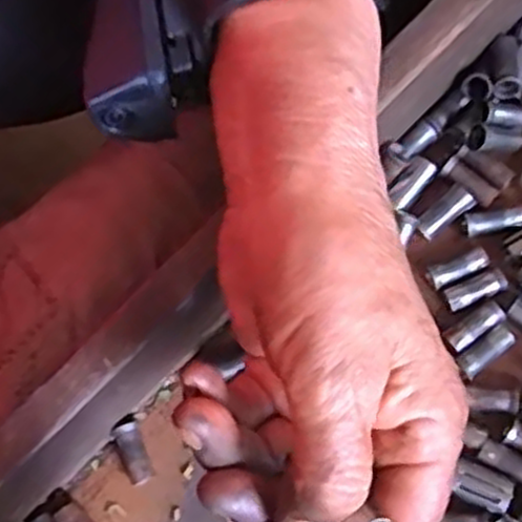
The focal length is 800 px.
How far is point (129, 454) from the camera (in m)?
0.319
